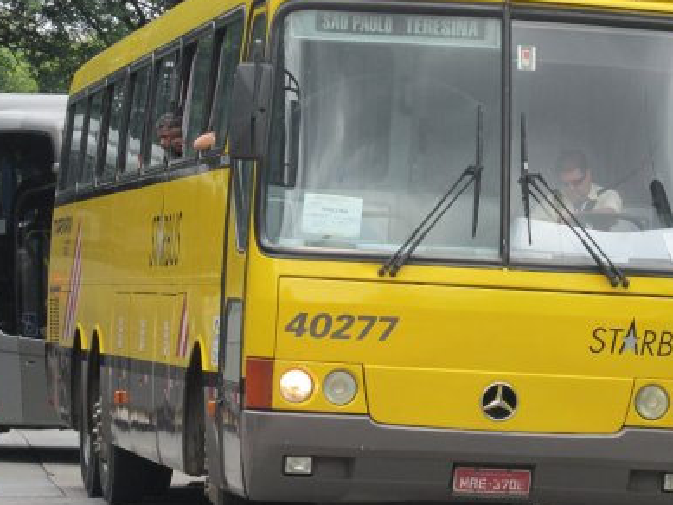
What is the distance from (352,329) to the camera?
11325 mm

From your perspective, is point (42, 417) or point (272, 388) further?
point (42, 417)

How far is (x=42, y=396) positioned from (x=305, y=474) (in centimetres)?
1208

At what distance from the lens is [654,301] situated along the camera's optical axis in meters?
11.6

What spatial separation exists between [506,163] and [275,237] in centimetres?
126

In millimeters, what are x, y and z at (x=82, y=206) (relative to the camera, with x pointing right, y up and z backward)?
(-2142, 387, -18993)

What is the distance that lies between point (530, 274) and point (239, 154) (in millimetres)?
1603

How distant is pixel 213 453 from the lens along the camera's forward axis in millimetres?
12528

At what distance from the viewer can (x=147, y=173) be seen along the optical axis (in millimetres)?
15705

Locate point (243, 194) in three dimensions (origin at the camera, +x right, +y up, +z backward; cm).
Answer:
(-49, 31, -1189)

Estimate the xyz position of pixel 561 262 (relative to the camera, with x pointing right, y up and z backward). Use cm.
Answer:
(116, -5, -1155)

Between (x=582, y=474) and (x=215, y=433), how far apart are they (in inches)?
84.8

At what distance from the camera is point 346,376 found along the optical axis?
446 inches

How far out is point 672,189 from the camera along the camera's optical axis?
11.8 meters

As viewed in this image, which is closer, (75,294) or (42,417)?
(75,294)

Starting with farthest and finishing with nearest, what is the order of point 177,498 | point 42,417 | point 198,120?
point 42,417 > point 177,498 > point 198,120

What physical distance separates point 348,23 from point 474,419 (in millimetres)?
2165

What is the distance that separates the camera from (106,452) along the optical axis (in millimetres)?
17748

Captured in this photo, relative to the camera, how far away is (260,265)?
1139 cm

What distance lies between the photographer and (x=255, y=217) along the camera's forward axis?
37.6 ft

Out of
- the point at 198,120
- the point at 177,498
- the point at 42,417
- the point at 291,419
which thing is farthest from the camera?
the point at 42,417

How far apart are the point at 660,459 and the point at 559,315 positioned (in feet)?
2.97

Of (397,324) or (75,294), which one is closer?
(397,324)
